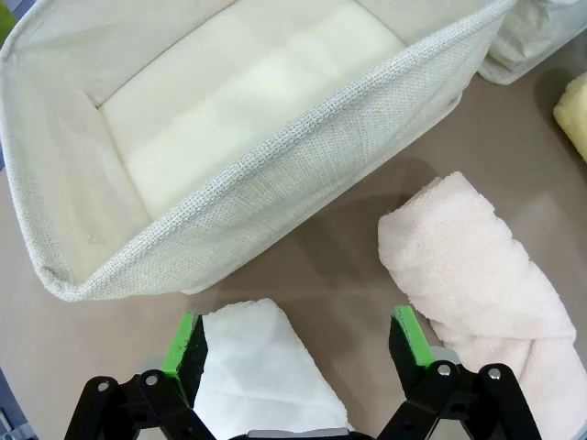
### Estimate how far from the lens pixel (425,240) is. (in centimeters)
17.2 centimeters.

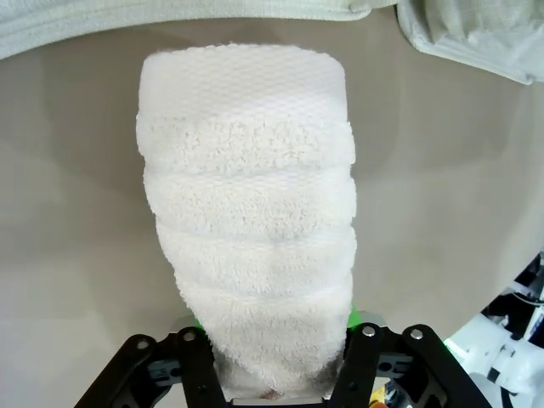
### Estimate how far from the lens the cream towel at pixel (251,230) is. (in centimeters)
8.4 centimeters.

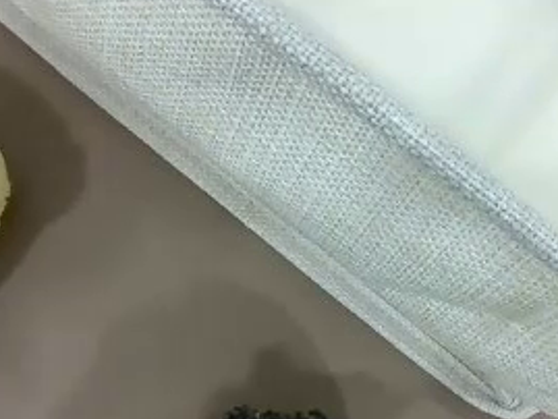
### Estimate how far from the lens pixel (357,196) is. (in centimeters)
16.3 centimeters.

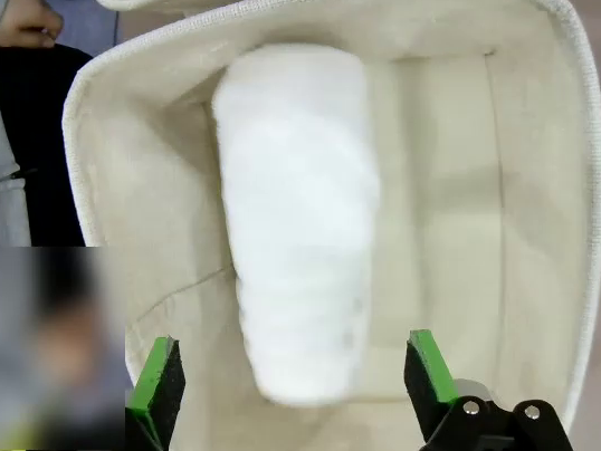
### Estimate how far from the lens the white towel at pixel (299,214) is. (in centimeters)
21.4 centimeters.

